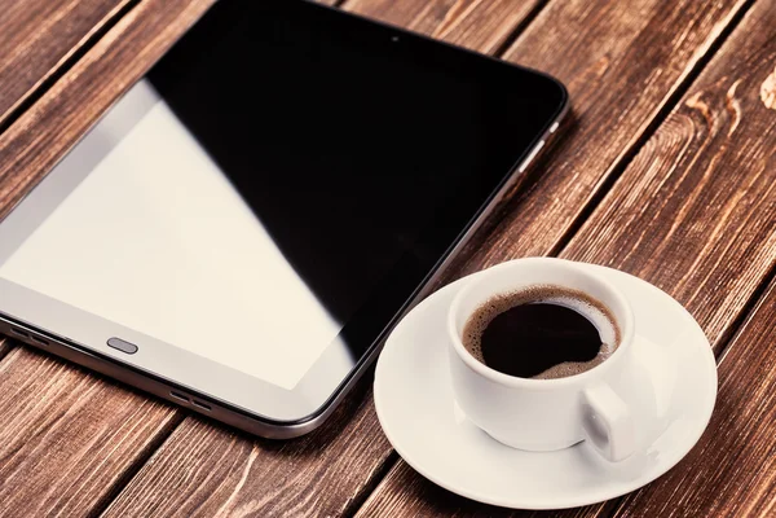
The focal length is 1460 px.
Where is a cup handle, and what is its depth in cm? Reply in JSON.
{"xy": [608, 422], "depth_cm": 54.3}
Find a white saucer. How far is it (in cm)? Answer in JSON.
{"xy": [561, 470], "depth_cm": 57.4}
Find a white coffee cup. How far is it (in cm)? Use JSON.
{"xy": [546, 398], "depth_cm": 54.9}
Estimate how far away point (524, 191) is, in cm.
69.2
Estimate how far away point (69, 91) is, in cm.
77.5
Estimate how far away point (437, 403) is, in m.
0.60
